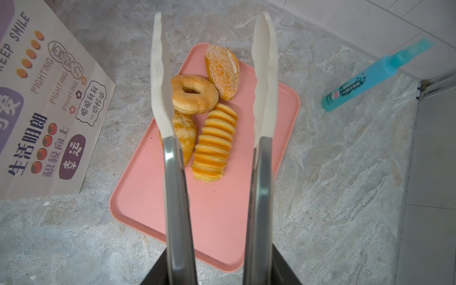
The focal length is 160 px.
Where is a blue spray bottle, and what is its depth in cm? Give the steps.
Location: (382, 69)
Edges: (371, 65), (381, 81)
Apparent size = sqrt((381 - 371)^2 + (81 - 65)^2) = 19 px
Physical size ≈ 3.1 cm
Depth = focal length * physical size / apparent size = 160 * 3.1 / 19 = 26.1 cm
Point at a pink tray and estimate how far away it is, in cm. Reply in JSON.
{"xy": [219, 199], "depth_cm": 31.6}
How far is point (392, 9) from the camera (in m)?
0.356
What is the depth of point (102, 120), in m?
0.311
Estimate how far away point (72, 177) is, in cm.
27.1
